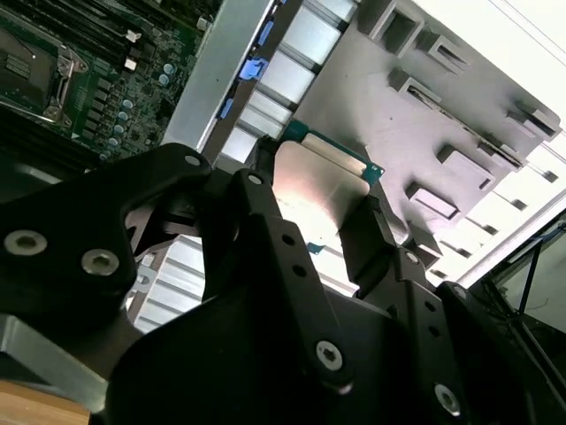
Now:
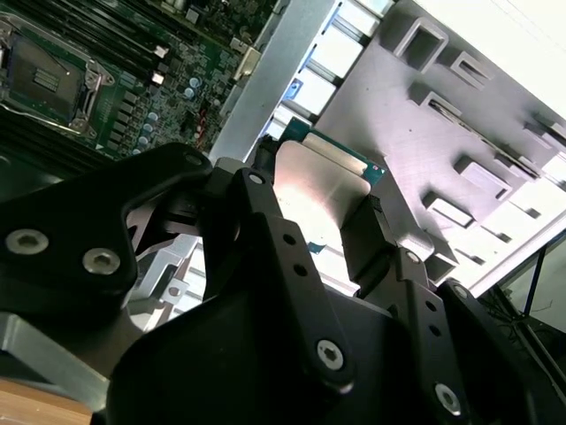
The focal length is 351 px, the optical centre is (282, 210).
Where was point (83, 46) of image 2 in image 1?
[54, 31]
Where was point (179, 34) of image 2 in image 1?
[151, 19]
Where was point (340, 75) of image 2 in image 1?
[319, 62]
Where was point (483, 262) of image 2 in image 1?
[469, 255]
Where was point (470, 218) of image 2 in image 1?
[454, 209]
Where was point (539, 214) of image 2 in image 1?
[524, 206]
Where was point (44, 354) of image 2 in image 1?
on the gripper
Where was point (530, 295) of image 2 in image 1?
[525, 292]
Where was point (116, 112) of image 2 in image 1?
[90, 100]
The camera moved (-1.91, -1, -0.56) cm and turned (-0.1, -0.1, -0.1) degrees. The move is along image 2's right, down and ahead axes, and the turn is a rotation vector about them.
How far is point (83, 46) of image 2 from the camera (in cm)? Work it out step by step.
Same point in image 1: (54, 31)
Lens distortion: small
Without the rotation = (54, 31) rotated by (0.1, 0.1, 0.1) degrees = (55, 30)
Disparity in x = 55 - 83 = -28 px
Pixels from centre = 55 - 282 = -227 px
Depth = (focal length * move right - pixels from centre * move ahead) / disparity = (351 * (-1.91) - (-227) * (-0.56)) / (-28) = (-670.41 - 127.12) / (-28) = -797.53 / (-28) = 28.5 cm
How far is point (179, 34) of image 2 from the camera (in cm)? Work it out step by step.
Same point in image 1: (151, 19)
Lens distortion: small
Without the rotation = (151, 19) rotated by (0.1, 0.1, 0.1) degrees = (152, 18)
Disparity in x = 152 - 179 = -27 px
Pixels from centre = 152 - 282 = -130 px
Depth = (focal length * move right - pixels from centre * move ahead) / disparity = (351 * (-1.91) - (-130) * (-0.56)) / (-27) = (-670.41 - 72.8) / (-27) = -743.21 / (-27) = 27.5 cm
